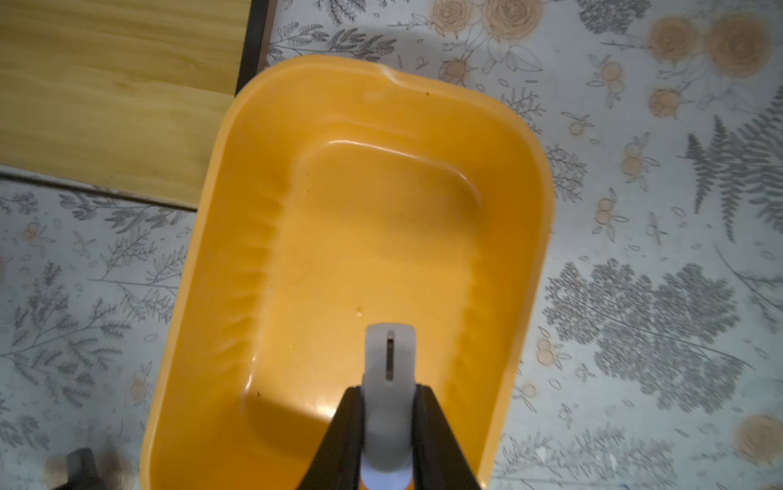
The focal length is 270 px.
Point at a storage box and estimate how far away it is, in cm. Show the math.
Pixel: (520, 161)
Endpoints: (187, 258), (524, 340)
Apparent span = √((524 - 187)² + (340 - 258)²) = 347 px
Real span ≈ 16.6 cm
Depth = focal length · real span / apparent span = 270 · 16.6 / 347 = 12.9 cm
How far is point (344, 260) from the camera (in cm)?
19.4
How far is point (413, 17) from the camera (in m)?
0.194
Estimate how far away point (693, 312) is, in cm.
18.0
